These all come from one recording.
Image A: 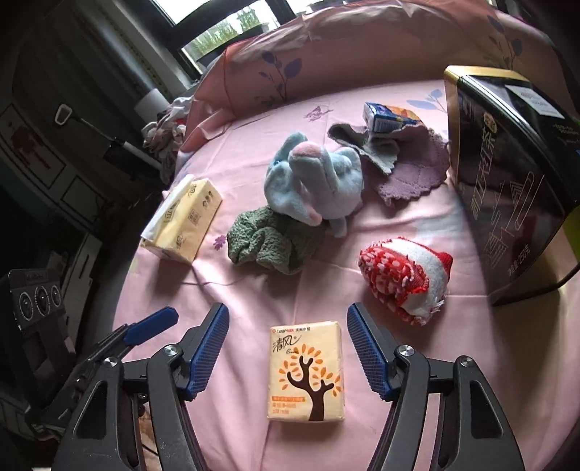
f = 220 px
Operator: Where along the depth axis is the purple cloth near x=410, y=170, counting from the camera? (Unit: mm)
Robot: 204mm.
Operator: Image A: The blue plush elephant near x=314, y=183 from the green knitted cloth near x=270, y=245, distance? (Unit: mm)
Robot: 68mm.
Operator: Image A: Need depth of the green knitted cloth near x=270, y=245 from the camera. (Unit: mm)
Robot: 199mm.
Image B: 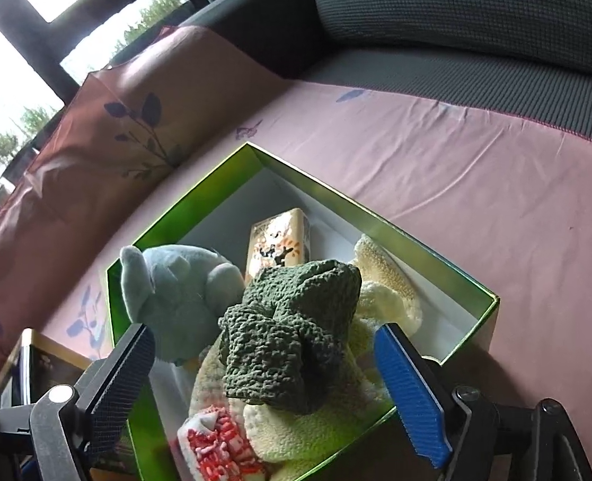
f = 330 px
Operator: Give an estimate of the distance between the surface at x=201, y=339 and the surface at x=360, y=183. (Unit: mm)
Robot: 207mm.
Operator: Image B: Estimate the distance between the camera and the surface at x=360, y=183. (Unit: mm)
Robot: 318mm.
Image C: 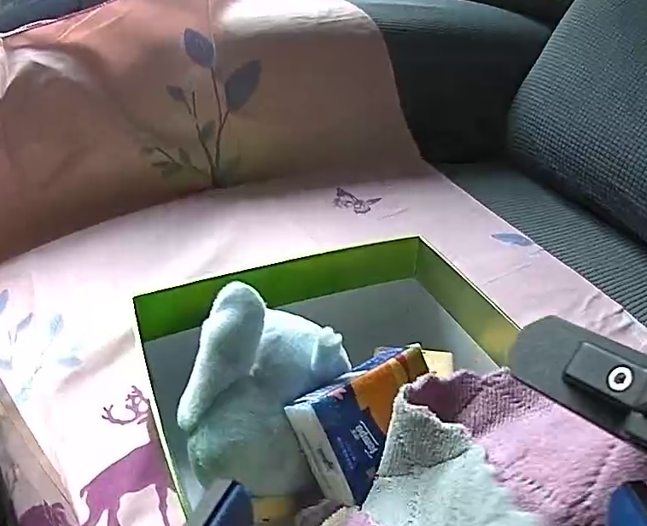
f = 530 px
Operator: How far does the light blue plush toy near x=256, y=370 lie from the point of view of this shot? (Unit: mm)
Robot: 239mm.
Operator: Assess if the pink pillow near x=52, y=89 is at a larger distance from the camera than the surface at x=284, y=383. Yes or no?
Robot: Yes.
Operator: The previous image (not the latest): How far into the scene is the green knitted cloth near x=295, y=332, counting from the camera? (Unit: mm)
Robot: 119mm.
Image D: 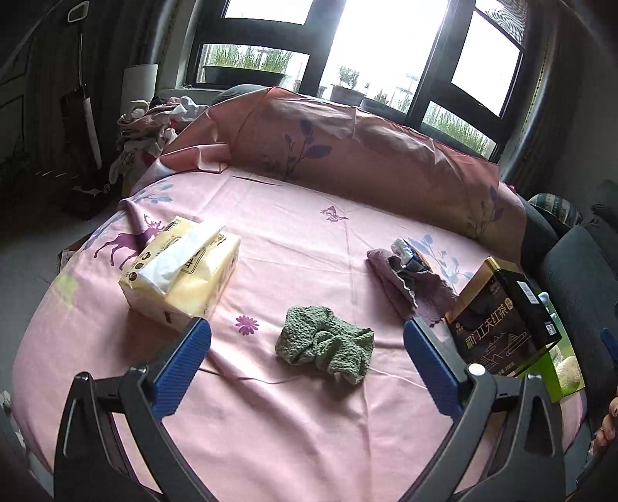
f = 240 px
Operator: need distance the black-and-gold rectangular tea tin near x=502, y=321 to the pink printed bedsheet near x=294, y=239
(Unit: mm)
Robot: 314mm.
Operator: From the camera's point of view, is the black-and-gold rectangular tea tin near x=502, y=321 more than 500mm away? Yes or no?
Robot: No.
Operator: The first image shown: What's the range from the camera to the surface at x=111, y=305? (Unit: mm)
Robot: 1183mm.
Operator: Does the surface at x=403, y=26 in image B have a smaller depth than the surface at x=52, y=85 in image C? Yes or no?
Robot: Yes.
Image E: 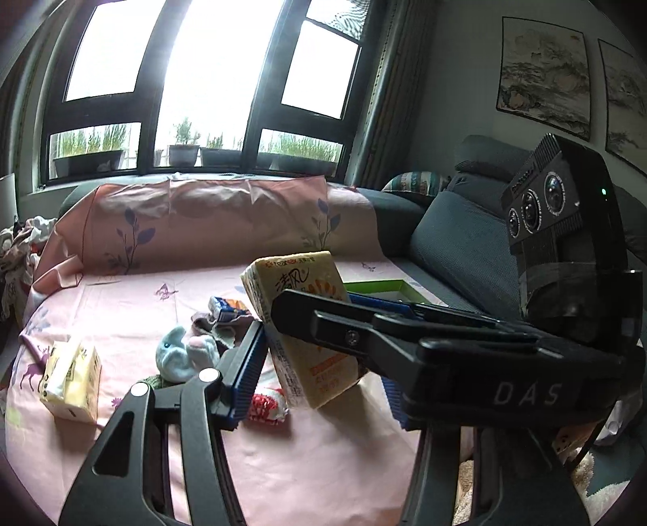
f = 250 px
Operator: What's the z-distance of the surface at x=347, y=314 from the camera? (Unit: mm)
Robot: 86mm.
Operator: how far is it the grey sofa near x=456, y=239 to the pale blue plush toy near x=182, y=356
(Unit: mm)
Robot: 934mm.
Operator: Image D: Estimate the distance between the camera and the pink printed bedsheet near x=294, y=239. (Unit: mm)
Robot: 361mm.
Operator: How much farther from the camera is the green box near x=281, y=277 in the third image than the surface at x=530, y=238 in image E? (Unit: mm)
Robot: 233mm.
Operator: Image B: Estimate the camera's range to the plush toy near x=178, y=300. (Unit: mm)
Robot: 227mm.
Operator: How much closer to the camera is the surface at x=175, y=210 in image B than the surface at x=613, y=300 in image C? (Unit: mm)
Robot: 141mm.
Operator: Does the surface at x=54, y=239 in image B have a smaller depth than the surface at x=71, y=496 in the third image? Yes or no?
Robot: No.
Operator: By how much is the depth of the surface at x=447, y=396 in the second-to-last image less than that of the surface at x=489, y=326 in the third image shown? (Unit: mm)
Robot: 236mm.
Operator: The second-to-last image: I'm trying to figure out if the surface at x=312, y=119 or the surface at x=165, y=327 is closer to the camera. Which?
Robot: The surface at x=165, y=327.
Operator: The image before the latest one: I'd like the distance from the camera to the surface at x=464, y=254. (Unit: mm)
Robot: 489mm.
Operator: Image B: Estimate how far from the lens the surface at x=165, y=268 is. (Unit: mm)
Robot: 227mm.
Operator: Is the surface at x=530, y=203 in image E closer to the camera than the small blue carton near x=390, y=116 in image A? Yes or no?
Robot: Yes.
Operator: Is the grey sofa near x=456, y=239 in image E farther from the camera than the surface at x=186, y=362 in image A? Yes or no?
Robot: Yes.
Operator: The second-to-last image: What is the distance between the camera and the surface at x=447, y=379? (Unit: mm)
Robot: 65mm.
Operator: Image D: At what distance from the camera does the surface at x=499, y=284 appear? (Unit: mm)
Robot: 220mm.
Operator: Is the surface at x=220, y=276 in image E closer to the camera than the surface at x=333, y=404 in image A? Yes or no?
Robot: No.
